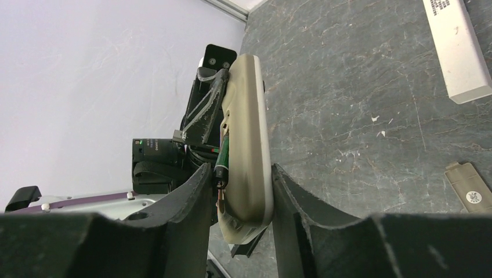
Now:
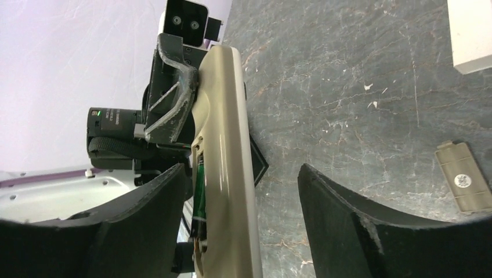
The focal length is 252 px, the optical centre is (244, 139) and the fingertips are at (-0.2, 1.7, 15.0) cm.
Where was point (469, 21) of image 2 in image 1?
[455, 61]
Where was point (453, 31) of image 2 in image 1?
[444, 69]
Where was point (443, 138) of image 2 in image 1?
[449, 160]
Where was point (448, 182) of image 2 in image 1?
[460, 199]
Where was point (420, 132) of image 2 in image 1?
[428, 156]
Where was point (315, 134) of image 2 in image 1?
[329, 163]
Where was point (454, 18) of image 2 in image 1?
[443, 59]
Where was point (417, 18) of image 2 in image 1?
[411, 59]
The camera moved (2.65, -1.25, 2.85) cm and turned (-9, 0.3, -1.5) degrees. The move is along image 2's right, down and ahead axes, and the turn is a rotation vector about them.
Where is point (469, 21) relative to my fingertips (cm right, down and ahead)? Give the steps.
Same point in image 1: (455, 61)
Lens distortion: small
Without the rotation = (455, 61) rotated by (9, -0.3, 1.5) degrees = (468, 22)
Parallax in x = 468 - 469 = -1 px, too small to triangulate
Depth: about 20.5 cm
Right of the camera: about 18.4 cm
Down from the camera: about -9.8 cm
From the fingertips = (right, down, depth) - fingertips = (18.4, -9.8, 20.5) - (-0.2, 1.7, 15.0) = (18.6, -11.5, 5.5) cm
Would closing now pinch that exact spot? no
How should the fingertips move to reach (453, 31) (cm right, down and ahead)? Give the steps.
Same point in image 1: (444, 69)
Lens distortion: small
Without the rotation = (444, 69) rotated by (9, -0.3, 1.5) degrees = (456, 30)
Parallax in x = 456 - 453 = 3 px, too small to triangulate
Depth: about 21.4 cm
Right of the camera: about 18.0 cm
Down from the camera: about -9.3 cm
From the fingertips = (right, down, depth) - fingertips = (18.0, -9.3, 21.4) - (-0.2, 1.7, 15.0) = (18.2, -11.0, 6.4) cm
Would closing now pinch that exact spot? no
